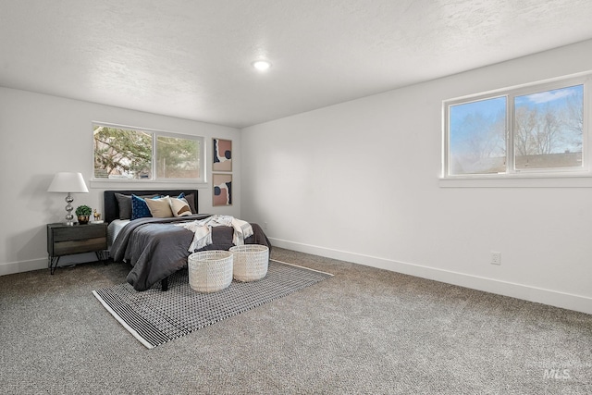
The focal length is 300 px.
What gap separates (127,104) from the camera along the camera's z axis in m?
4.34

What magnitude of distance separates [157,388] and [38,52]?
3.01 m

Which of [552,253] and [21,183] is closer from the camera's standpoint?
[552,253]

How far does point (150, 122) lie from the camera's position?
4895 millimetres

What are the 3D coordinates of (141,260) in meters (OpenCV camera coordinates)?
(-1.55, 0.63, 3.02)

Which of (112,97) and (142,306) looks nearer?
(142,306)

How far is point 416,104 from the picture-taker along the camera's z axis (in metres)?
3.59

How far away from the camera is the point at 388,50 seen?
8.87ft

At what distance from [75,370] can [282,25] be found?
2.66 metres

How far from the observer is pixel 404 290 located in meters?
3.14

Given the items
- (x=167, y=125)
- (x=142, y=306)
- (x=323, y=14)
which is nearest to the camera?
(x=323, y=14)

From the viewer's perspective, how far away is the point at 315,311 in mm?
2604

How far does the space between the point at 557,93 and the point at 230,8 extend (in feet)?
9.73

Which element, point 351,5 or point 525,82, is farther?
point 525,82

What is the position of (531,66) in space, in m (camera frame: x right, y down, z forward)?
(2.20, -1.23, 2.80)

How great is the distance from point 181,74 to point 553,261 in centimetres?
408

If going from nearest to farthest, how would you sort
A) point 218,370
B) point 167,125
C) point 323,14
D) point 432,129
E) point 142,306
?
point 218,370, point 323,14, point 142,306, point 432,129, point 167,125

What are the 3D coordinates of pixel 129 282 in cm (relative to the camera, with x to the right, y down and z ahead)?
(-173, 89, 312)

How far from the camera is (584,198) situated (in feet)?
8.43

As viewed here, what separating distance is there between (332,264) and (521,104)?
2.80 meters

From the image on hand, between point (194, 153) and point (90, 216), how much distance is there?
2056mm

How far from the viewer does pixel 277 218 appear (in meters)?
5.47

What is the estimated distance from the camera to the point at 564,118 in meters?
2.73
